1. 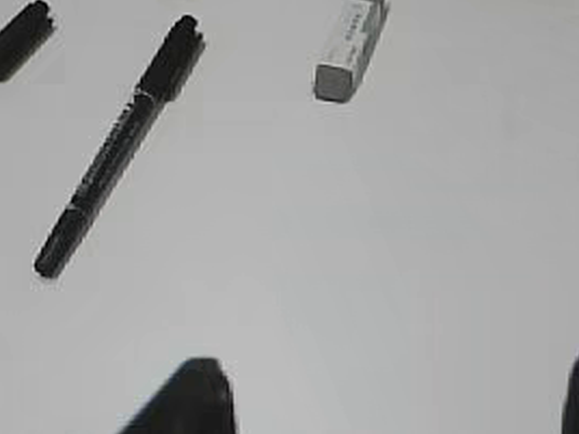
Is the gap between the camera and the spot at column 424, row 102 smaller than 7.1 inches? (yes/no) No
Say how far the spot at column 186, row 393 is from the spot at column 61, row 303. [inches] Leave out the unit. 12.2
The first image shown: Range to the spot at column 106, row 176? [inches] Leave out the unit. 17.2
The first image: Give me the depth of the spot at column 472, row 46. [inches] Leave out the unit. 18.5
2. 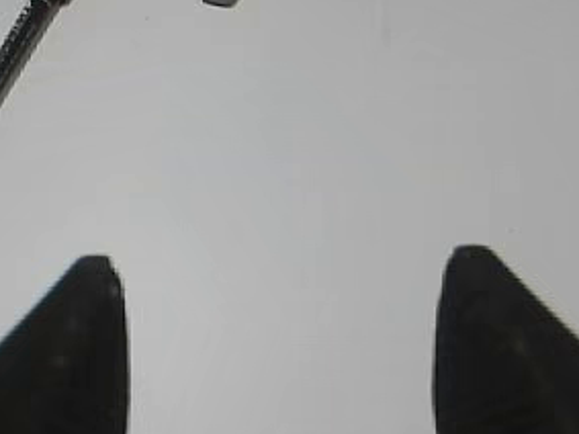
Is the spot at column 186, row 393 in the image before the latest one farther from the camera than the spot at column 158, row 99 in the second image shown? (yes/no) No
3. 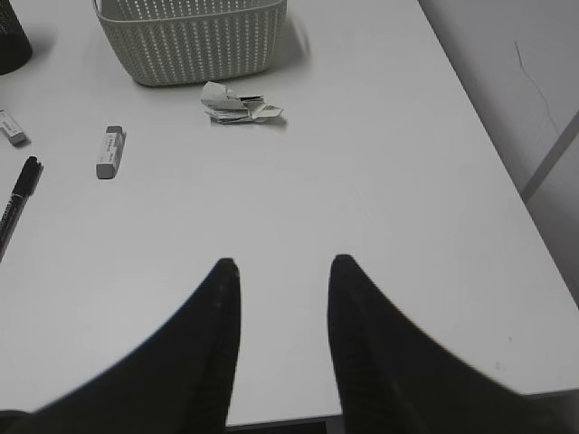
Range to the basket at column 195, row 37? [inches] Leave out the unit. 18.6
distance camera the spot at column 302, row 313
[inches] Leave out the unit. 14.2
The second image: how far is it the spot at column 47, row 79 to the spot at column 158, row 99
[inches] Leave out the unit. 1.9
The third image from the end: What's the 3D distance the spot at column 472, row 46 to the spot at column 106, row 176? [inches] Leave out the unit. 6.6
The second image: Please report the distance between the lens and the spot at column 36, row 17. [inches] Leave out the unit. 17.1
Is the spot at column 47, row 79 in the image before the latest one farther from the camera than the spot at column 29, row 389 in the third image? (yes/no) Yes
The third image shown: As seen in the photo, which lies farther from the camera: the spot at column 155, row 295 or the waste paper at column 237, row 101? waste paper at column 237, row 101
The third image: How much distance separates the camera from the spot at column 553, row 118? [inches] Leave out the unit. 17.0
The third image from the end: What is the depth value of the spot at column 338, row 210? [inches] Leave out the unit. 16.6
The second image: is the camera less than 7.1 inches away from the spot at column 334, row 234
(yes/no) No
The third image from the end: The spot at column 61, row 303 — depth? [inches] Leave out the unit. 16.1
